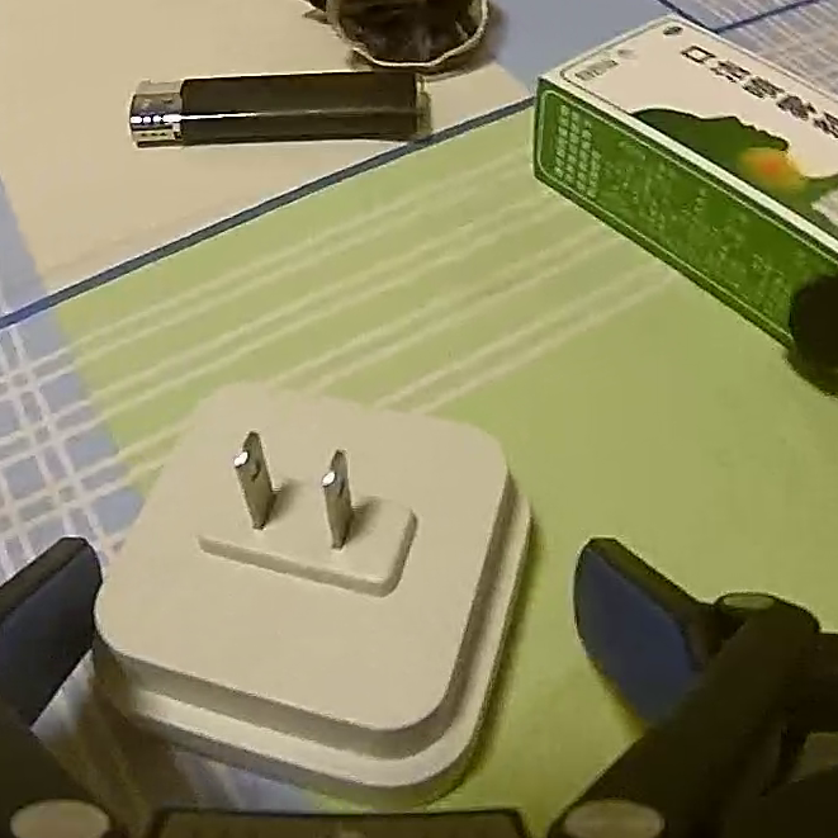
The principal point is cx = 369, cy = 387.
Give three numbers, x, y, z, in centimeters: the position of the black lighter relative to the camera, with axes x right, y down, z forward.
[-1.5, -5.7, 25.1]

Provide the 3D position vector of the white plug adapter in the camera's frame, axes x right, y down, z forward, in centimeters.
[1.3, 3.0, 13.9]

